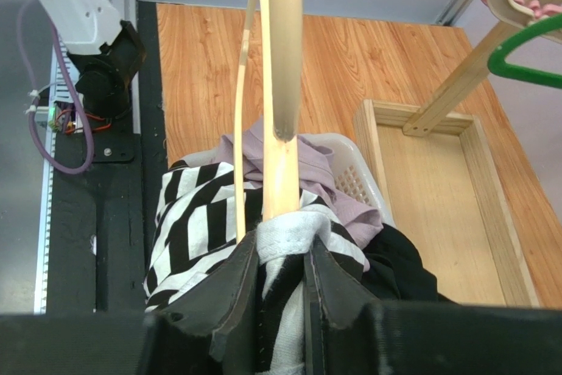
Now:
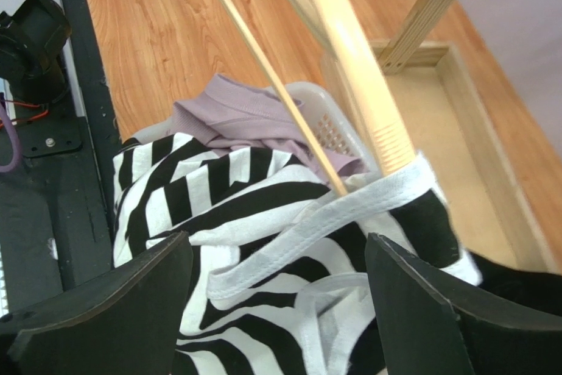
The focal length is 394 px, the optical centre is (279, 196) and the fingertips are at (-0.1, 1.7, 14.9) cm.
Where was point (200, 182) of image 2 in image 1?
[237, 206]
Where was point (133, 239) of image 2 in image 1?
[173, 246]
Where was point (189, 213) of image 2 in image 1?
[223, 231]
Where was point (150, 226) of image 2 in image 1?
[190, 236]
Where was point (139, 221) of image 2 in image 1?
[181, 230]
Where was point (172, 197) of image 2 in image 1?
[212, 215]
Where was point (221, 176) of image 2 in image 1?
[256, 204]
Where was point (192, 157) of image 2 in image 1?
[233, 185]
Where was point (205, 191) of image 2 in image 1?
[240, 214]
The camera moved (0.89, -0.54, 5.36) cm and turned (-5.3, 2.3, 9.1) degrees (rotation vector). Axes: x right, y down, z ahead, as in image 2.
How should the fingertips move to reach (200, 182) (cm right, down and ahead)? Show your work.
Same point in image 1: (237, 206)
Lens distortion: small
Corrected for the turn = (237, 206) rotated by (5.3, -2.3, -9.1) degrees = (220, 177)
Shift in x = 220 − 200 = 20 px
Pixels from centre = 220 − 279 = -59 px
Depth = (focal length × move right − pixels from centre × move ahead) ÷ shift = (394 × 0.89 − (-59) × 5.36) ÷ 20 = (350.66 − (-316.24)) ÷ 20 = 666.9 ÷ 20 = 33.3 cm
Right of the camera = (x − centre x) × depth ÷ focal length = (200 − 279) × 33.3 ÷ 394 = -6.7 cm
Down from the camera = (y − centre y) × depth ÷ focal length = (182 − 196) × 33.3 ÷ 394 = -1.2 cm
Offset = (right, down, depth) − fingertips = (-6.7, -1.2, 33.3) − (-0.1, 1.7, 14.9) = (-6.6, -2.9, 18.4) cm
Between the fingers? no
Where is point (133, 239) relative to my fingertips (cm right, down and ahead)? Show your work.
Same point in image 1: (173, 246)
Lens distortion: small
Corrected for the turn = (173, 246) rotated by (5.3, -2.3, -9.1) degrees = (163, 227)
Shift in x = 163 − 133 = 30 px
Pixels from centre = 163 − 279 = -116 px
Depth = (focal length × move right − pixels from centre × move ahead) ÷ shift = (394 × 0.89 − (-116) × 5.36) ÷ 30 = (350.66 − (-621.76)) ÷ 30 = 972.42 ÷ 30 = 32.4 cm
Right of the camera ≈ -12.2 cm
Down from the camera ≈ 3.6 cm
Offset = (right, down, depth) − fingertips = (-12.2, 3.6, 32.4) − (-0.1, 1.7, 14.9) = (-12.1, 1.9, 17.5) cm
Between the fingers? no
